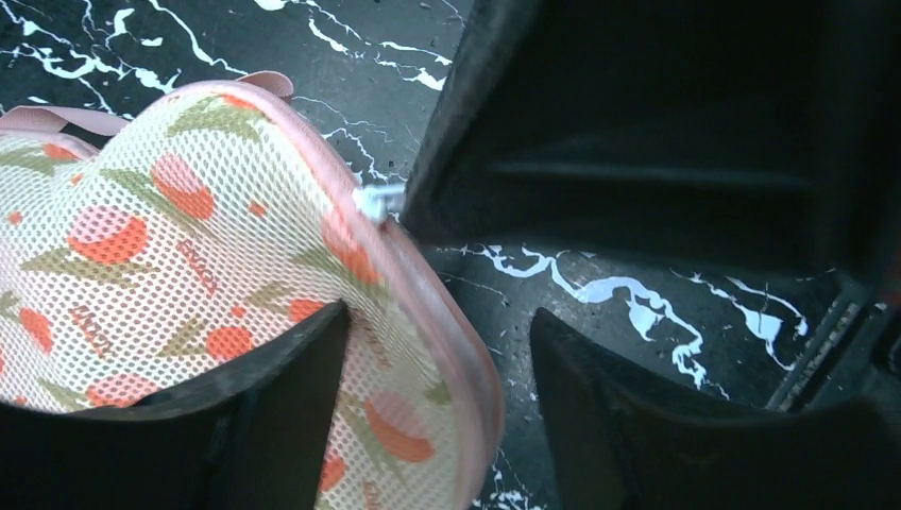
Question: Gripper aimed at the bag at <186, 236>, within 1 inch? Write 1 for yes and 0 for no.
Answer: 0

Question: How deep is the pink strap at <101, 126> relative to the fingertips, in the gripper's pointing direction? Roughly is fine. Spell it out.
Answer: five inches

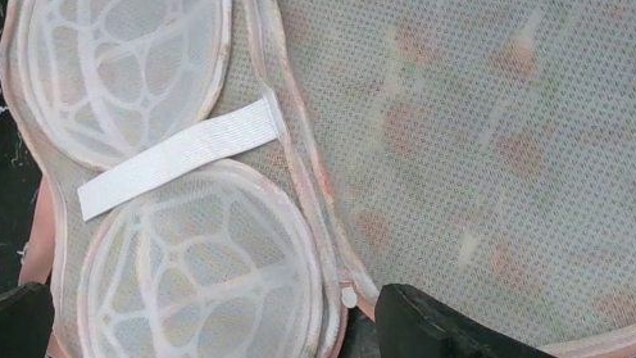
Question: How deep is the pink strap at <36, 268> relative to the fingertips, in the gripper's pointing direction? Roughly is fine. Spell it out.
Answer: five inches

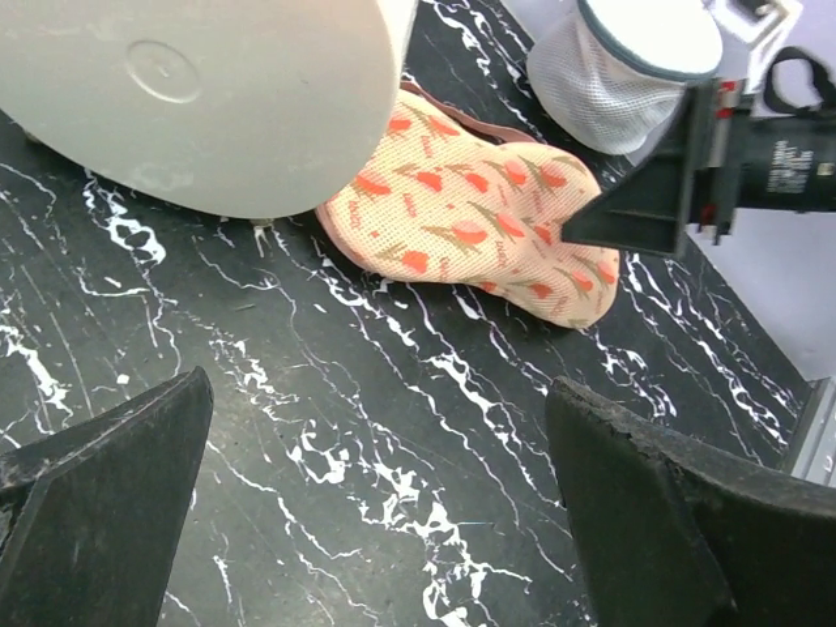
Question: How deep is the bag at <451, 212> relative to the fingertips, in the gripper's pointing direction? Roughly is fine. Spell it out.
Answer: ten inches

